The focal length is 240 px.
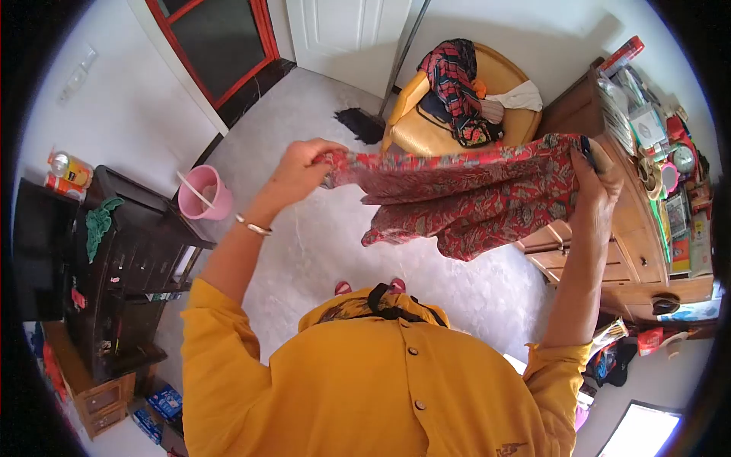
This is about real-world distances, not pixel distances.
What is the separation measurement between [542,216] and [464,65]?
96.3cm

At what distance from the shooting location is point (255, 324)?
109.7 centimetres

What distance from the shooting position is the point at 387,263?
1.303 meters

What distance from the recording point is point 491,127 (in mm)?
967

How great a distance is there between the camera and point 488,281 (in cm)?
134.2

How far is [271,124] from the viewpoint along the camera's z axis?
1.291 metres

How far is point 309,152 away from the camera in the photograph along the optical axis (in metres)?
0.289

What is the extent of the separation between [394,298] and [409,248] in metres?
0.913

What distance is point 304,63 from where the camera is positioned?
131.6 centimetres

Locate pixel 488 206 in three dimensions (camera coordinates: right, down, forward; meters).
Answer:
(0.160, -0.034, 0.298)

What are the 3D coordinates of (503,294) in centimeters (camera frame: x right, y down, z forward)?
(85.4, 40.8, 132.9)

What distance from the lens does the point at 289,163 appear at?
283mm

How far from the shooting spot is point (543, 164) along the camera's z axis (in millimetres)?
203

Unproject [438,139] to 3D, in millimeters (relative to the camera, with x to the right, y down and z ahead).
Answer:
(309, -432, 1013)

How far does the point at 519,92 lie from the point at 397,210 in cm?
88.5

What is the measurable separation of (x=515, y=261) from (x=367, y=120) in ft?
4.381

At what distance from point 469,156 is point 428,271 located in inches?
45.29
